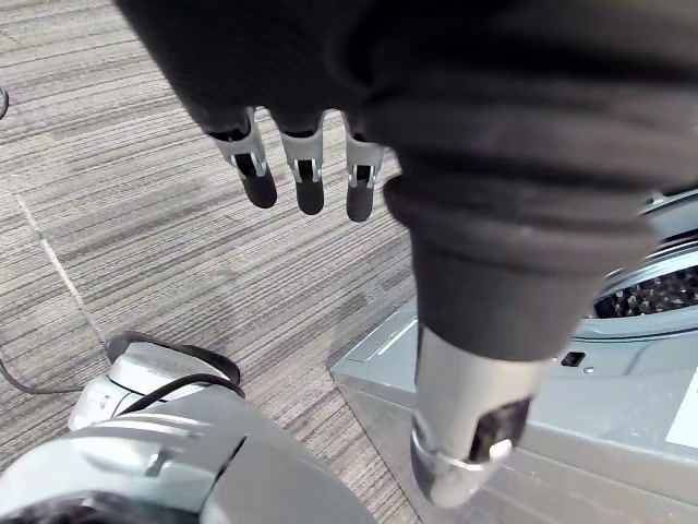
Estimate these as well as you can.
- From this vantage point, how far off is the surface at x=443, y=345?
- 80 mm.
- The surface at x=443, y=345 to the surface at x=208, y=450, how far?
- 97 mm.
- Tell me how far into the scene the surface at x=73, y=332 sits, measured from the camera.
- 475 mm.
